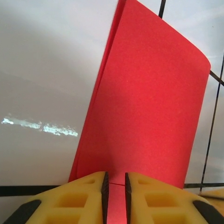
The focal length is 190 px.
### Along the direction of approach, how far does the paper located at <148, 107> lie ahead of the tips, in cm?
3.6 centimetres

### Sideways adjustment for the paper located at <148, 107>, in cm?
right by 1.9 centimetres

